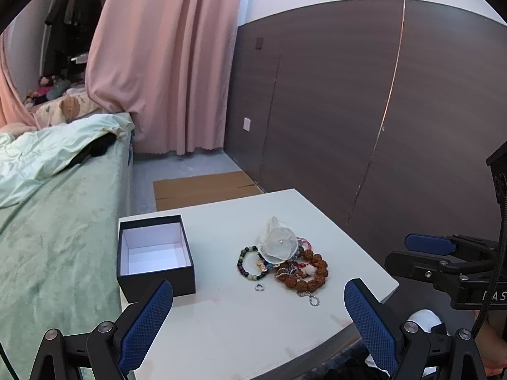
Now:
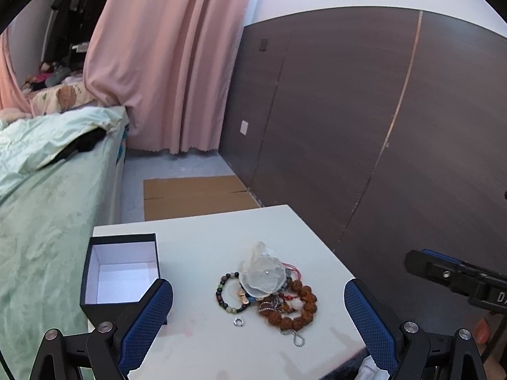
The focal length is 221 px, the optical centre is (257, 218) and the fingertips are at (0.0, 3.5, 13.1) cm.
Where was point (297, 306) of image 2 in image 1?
[310, 271]
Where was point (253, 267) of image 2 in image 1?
[269, 238]
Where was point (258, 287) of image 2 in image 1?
[275, 255]
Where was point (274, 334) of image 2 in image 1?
[291, 296]
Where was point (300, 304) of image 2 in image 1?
[313, 269]
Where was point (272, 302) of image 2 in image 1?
[288, 268]
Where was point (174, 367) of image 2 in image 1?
[203, 330]
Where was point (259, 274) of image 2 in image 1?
[274, 244]
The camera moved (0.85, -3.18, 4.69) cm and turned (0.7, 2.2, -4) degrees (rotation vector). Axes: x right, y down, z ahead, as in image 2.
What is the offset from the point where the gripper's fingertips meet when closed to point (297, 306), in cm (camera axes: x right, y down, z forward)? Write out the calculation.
Match in image 1: (310, 271)
Lens distortion: too large to triangulate
Estimated depth ≈ 30.3 cm
Right of the camera ≈ 5.9 cm
Down from the camera ≈ 12.9 cm
Offset = (right, down, depth) − fingertips = (5.9, 12.9, 30.3) − (0.0, 3.5, 13.1) = (5.9, 9.4, 17.2) cm
Would the fingertips close on that exact spot? no
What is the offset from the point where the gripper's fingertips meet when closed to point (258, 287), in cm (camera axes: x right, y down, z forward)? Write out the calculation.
Match in image 1: (275, 255)
Lens distortion: too large to triangulate
Estimated depth ≈ 29.3 cm
Right of the camera ≈ 0.2 cm
Down from the camera ≈ 9.5 cm
Offset = (right, down, depth) − fingertips = (0.2, 9.5, 29.3) − (0.0, 3.5, 13.1) = (0.2, 6.0, 16.2) cm
Would the fingertips close on that exact spot? no
